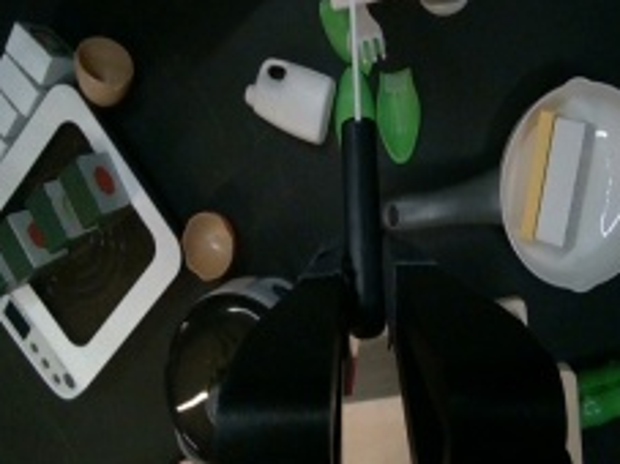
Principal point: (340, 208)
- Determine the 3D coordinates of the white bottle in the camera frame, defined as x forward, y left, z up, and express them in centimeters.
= (33.2, 3.4, 6.3)
